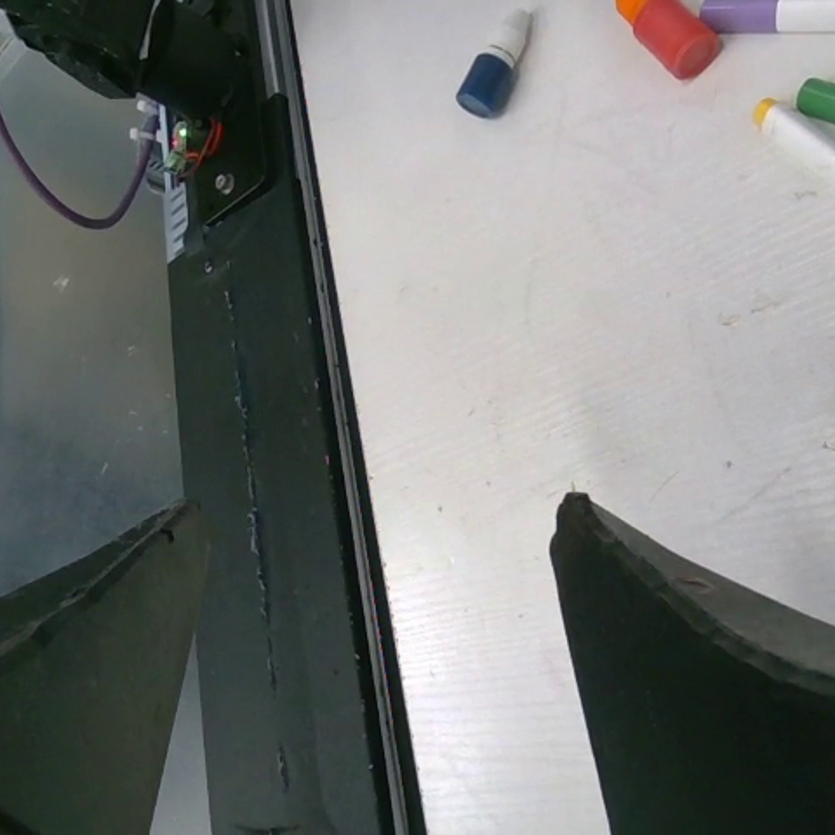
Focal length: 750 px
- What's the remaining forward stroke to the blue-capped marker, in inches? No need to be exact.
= 10
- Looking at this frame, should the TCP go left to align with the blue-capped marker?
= no
